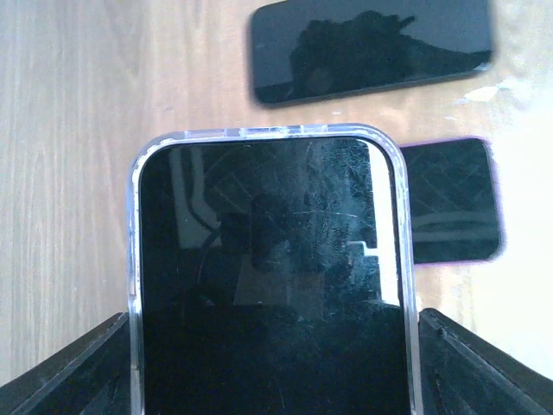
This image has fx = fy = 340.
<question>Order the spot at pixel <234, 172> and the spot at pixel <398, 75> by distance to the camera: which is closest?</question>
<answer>spot at pixel <234, 172></answer>
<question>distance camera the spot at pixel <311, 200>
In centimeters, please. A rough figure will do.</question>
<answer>8</answer>
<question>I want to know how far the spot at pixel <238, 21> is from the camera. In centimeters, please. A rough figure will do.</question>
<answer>25</answer>
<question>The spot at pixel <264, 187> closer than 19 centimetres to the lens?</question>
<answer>Yes</answer>
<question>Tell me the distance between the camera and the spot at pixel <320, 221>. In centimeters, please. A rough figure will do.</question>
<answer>8</answer>
